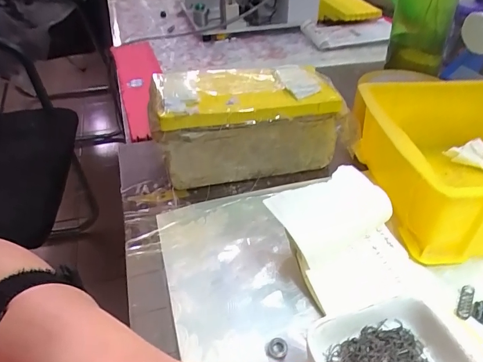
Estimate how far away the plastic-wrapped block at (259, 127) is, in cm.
37.4
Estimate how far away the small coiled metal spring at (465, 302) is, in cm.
26.7
